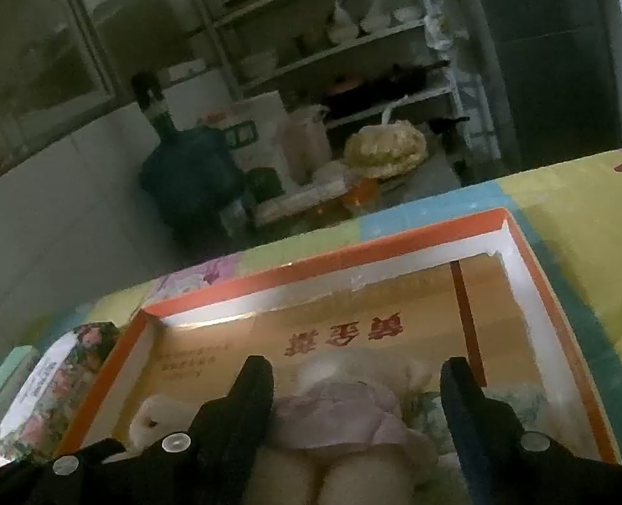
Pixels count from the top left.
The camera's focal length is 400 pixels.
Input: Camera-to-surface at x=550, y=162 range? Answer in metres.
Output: About 1.64 m from the camera.
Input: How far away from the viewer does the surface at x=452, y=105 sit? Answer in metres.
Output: The surface at x=452, y=105 sits about 1.78 m away.
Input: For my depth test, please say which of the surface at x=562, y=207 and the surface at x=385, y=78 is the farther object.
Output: The surface at x=385, y=78 sits farther back.
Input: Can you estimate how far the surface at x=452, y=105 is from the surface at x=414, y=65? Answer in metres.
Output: Somewhere around 0.28 m.
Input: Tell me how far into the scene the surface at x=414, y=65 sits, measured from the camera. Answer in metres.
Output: Looks like 1.79 m.
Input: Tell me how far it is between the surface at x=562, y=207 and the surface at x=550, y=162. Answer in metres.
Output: About 1.73 m.
